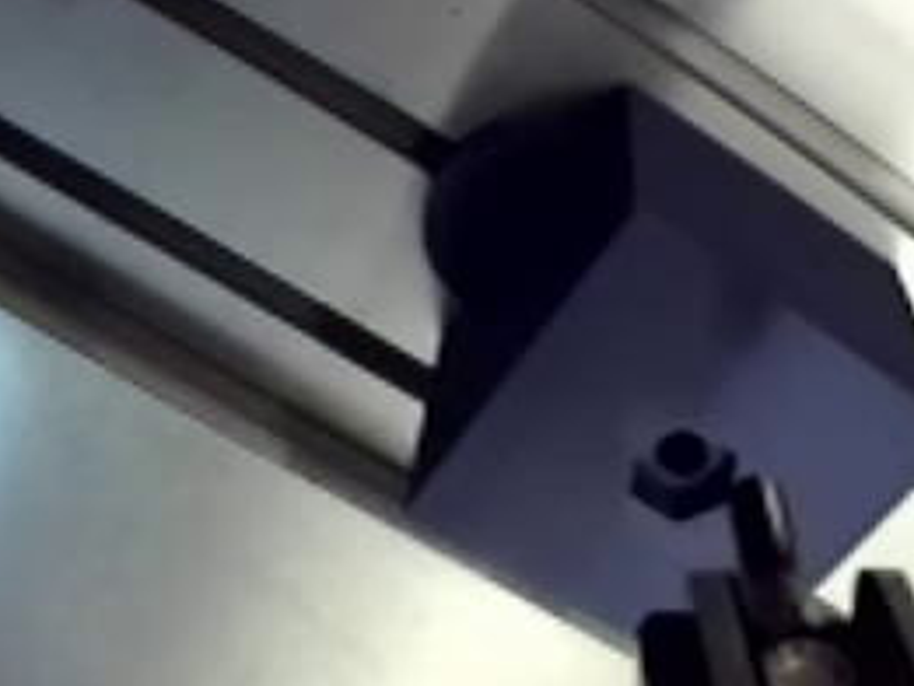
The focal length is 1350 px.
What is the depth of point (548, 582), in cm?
25.6
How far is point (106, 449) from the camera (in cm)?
31.1
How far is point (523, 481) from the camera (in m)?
0.243
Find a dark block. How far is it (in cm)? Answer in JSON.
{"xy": [677, 309], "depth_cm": 22.3}
